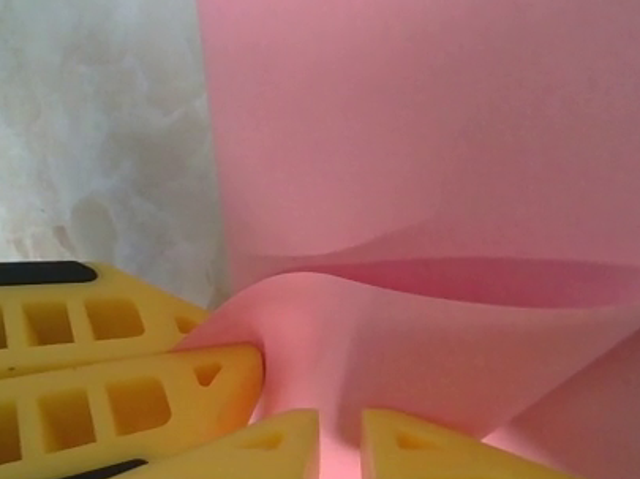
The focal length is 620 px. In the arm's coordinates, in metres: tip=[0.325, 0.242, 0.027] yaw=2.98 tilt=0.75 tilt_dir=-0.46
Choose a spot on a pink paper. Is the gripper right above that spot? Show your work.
Pink paper: at (508, 46)
Where the gripper would land: (398, 399)
Error right in the image ~ 0.015 m
Error up in the image ~ 0.057 m
Image right, in the arm's axes = (cos(yaw), sin(yaw)) = (cos(2.98), sin(2.98)) = (-0.987, 0.161)
Image up, in the arm's axes = (-sin(yaw), cos(yaw)) = (-0.161, -0.987)
Move = error right * image right + error up * image up = 0.015 * (-0.987, 0.161) + 0.057 * (-0.161, -0.987) = (-0.024, -0.054) m
Goal = tip + move = (0.325, 0.242) + (-0.024, -0.054) = (0.301, 0.188) m
Distance to move = sqrt((-0.024)**2 + (-0.054)**2) = 0.059 m
Lined up (within 0.02 m)? 0.059 >= 0.02, so no
